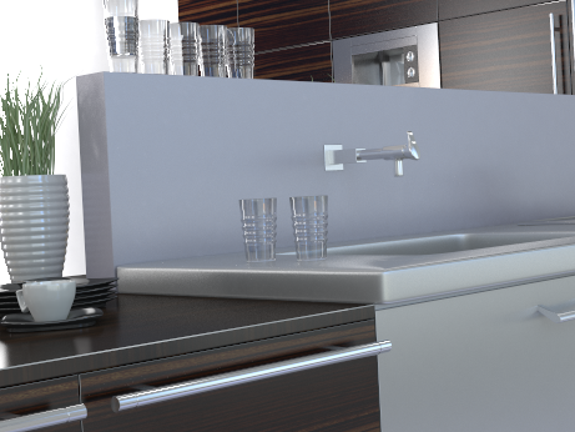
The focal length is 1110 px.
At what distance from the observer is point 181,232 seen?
2.39 meters

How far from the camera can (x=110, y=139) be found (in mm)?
2268

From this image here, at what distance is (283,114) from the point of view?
260 cm

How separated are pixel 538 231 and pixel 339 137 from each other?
1.79 ft

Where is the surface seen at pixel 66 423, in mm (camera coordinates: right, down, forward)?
(-265, 251, 1374)

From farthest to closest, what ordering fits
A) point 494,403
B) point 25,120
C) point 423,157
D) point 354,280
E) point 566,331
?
point 423,157, point 25,120, point 566,331, point 494,403, point 354,280

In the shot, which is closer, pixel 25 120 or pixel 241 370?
pixel 241 370

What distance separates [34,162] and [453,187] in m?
1.18

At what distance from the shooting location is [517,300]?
2.03 m

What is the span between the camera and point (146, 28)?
7.79ft

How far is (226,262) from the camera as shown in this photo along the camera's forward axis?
2.13 m

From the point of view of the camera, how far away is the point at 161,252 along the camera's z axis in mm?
2351

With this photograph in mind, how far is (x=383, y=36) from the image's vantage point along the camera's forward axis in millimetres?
6115

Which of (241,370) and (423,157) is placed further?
(423,157)

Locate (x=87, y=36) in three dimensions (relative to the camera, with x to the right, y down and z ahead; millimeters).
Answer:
(-1466, -1324, 8299)

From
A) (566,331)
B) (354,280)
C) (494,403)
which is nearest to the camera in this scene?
(354,280)

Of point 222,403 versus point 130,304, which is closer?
point 222,403

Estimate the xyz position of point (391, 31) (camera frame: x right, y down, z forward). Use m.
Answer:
(0.57, -1.02, 6.08)

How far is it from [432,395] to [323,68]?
15.6ft

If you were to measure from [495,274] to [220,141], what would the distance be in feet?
2.57

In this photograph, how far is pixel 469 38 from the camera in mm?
5684

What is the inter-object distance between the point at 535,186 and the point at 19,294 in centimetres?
195

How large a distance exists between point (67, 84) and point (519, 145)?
5.81 metres
